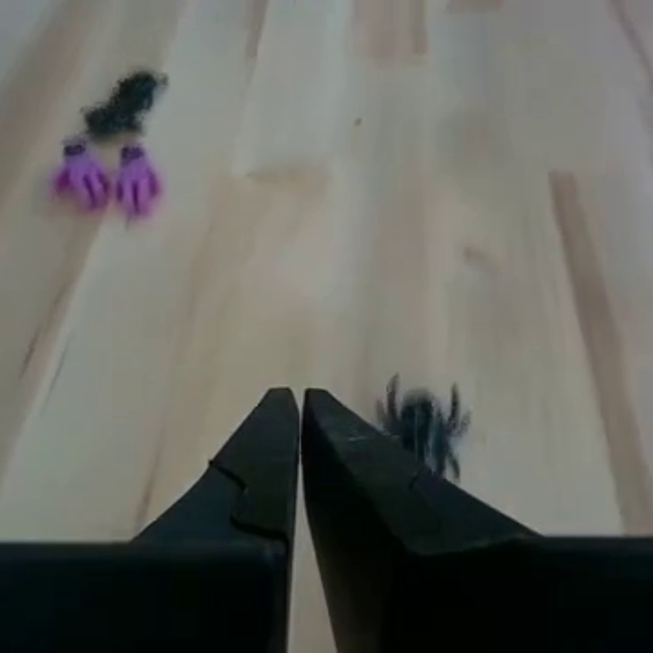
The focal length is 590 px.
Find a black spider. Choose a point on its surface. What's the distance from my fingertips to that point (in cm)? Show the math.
Where the fingertips would meet: at (308, 425), depth ≈ 10.9 cm
Black spider: at (428, 428), depth ≈ 17.8 cm
Ahead = object depth - fingertip depth = 17.8 - 10.9 = 6.9 cm
Right of the fingertips ≈ 4.3 cm
Down from the fingertips ≈ 1.3 cm
Straight-line distance = √(ahead² + right² + down²) = √(6.9² + 4.3² + 1.3²) = 8.2 cm
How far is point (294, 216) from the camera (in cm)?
23.2
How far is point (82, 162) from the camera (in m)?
0.242
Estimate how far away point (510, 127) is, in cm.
25.6
